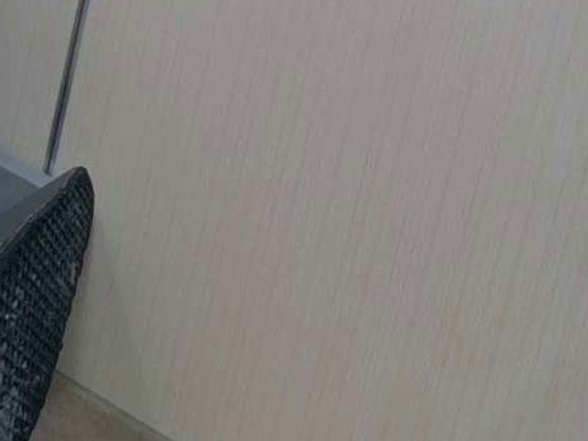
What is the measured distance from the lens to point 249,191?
1195mm

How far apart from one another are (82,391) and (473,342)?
75.8 cm

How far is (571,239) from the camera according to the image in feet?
3.395

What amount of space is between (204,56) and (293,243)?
31.0 cm

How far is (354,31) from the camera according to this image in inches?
44.09

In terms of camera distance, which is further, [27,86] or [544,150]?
[27,86]

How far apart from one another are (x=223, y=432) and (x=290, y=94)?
0.490 m

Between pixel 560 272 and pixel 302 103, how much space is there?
0.484 metres

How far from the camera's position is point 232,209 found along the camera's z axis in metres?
1.206

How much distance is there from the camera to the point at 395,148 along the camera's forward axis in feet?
3.648

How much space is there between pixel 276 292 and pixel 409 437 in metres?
0.302

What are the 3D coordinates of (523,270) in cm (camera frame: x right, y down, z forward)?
(37.9, 6.1, 106.0)

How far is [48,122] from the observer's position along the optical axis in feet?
4.294

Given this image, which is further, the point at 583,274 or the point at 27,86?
the point at 27,86

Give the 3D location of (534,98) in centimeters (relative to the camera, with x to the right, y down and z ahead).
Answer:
(39.4, -15.0, 104.1)

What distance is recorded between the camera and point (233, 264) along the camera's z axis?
1.211 m

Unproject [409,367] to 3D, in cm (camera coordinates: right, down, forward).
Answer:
(20.1, 18.9, 112.6)

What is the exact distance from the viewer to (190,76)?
3.987 ft

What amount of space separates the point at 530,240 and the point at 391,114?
0.910 feet

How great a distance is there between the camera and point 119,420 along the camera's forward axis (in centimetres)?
126.3
